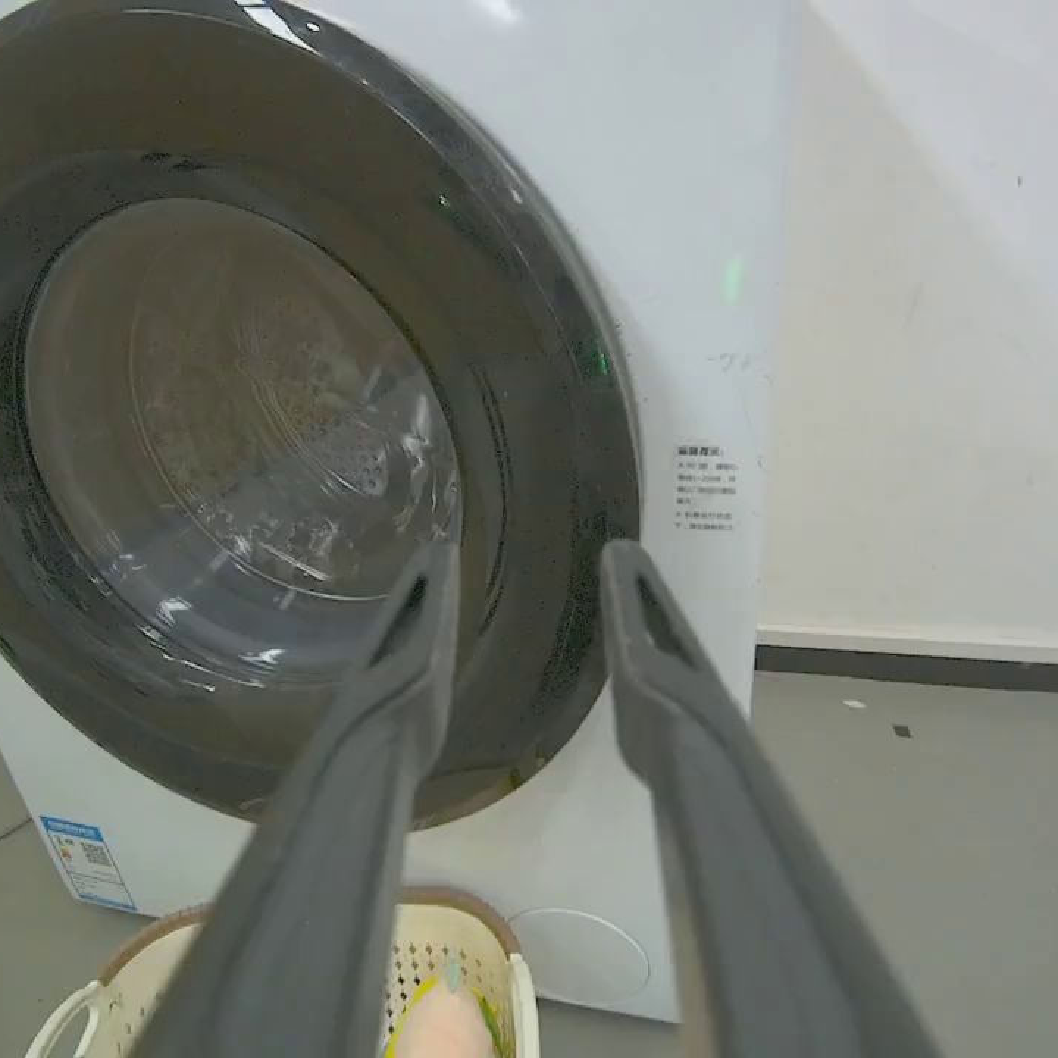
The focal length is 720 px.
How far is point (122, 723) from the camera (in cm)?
50.8
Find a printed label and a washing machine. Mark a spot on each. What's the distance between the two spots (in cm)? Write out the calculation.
Printed label: at (706, 468), depth: about 36.4 cm
Washing machine: at (294, 276), depth: about 40.6 cm
Difference in the image plane: about 24.8 cm
Depth difference = 40.6 - 36.4 = 4.2 cm
Total distance = sqrt(difference in the image plane^2 + depth difference^2) = sqrt(24.8^2 + 4.2^2) = 25.2 cm
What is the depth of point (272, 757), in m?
0.48
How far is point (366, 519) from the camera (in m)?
0.48
